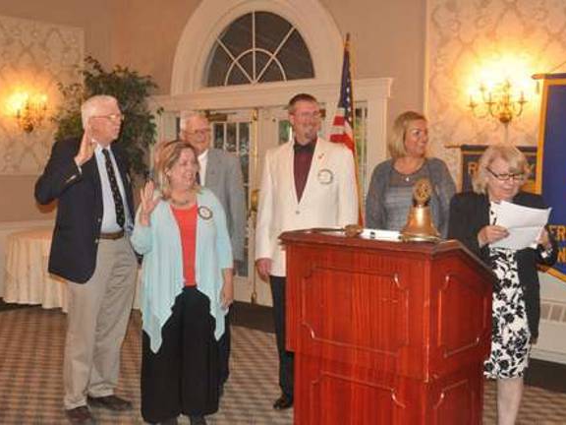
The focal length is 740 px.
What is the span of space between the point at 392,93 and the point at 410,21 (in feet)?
2.03

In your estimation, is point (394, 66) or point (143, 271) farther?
point (394, 66)

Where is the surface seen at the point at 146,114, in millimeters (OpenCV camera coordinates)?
(-1566, -1125, 8465)

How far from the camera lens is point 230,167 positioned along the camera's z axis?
14.2 feet

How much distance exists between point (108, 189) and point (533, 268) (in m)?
2.10

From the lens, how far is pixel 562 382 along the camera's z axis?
4.94 metres

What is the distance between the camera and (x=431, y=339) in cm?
208

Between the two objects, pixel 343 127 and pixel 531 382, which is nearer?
pixel 531 382

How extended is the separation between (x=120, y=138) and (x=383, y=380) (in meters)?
6.49

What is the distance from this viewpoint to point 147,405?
343cm

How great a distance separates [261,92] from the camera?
745cm

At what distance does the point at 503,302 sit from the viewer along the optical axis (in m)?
3.02

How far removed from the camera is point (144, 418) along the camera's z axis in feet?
11.3

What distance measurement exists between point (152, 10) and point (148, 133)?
56.1 inches

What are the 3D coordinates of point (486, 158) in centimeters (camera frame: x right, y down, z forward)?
(84, -22, 304)

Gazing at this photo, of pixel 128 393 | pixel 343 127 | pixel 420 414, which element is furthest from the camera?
pixel 343 127

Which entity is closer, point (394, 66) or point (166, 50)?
point (394, 66)

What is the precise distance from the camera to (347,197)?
388 centimetres

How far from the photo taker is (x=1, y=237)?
7.92 m

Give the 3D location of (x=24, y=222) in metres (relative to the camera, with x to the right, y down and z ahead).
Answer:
(-2.87, 0.11, 8.13)

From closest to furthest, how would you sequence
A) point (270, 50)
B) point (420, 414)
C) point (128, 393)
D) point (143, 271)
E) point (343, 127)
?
point (420, 414), point (143, 271), point (128, 393), point (343, 127), point (270, 50)

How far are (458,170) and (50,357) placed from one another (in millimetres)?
3435

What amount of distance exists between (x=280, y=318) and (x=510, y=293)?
1.40 metres
